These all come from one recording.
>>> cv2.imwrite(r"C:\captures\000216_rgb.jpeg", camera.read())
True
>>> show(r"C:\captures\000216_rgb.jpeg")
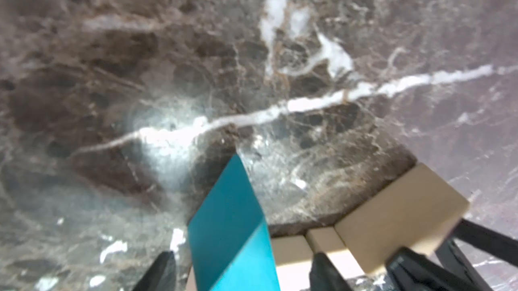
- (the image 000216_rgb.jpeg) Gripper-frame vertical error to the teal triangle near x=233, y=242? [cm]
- 1.6cm up
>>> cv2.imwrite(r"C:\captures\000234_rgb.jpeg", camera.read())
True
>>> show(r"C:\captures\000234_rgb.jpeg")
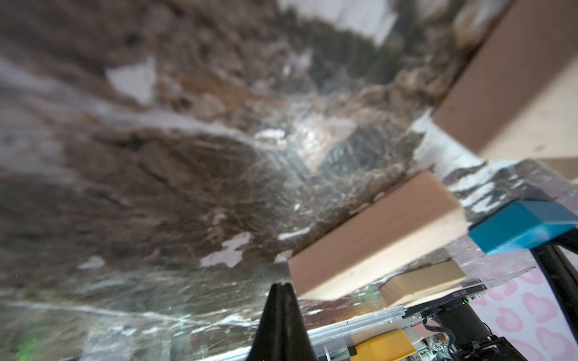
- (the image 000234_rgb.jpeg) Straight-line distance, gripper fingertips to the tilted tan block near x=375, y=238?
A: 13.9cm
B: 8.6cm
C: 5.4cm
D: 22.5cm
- C: 5.4cm
